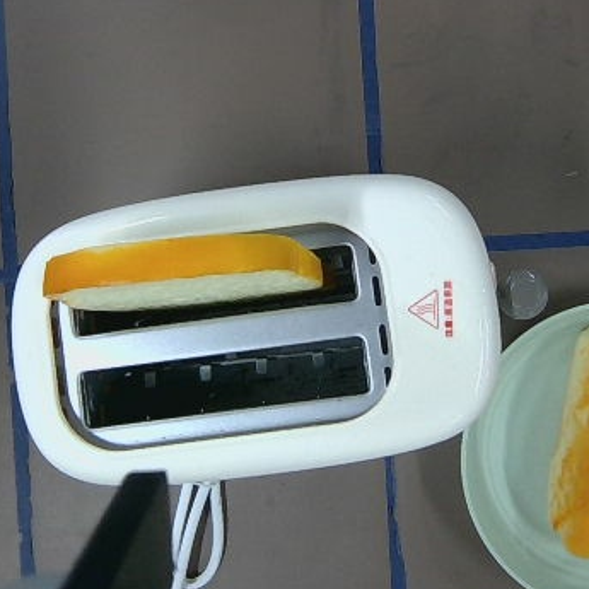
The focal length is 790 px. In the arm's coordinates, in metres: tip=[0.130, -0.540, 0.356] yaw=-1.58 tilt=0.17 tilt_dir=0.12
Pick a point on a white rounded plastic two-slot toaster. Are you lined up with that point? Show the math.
White rounded plastic two-slot toaster: pixel (371, 366)
Going straight down, the gripper lands at: (386, 349)
Gap right in the image ≈ -0.007 m
Gap up in the image ≈ -0.008 m
Image right, in the arm's axes = (cos(yaw), sin(yaw)) = (cos(-1.58), sin(-1.58)) = (-0.009, -1.000)
Image up, in the arm's axes = (-sin(yaw), cos(yaw)) = (1.000, -0.009)
Move = gap right × image right + gap up × image up = -0.007 × (-0.009, -1.000) + (-0.008) × (1.000, -0.009) = (-0.008, 0.007) m
New position = tip + move = (0.130, -0.540) + (-0.008, 0.007) = (0.122, -0.533) m
Distance to move = √((-0.008)² + 0.007²) = 0.011 m
Lined up (within 0.02 m)? 0.011 < 0.02, so yes
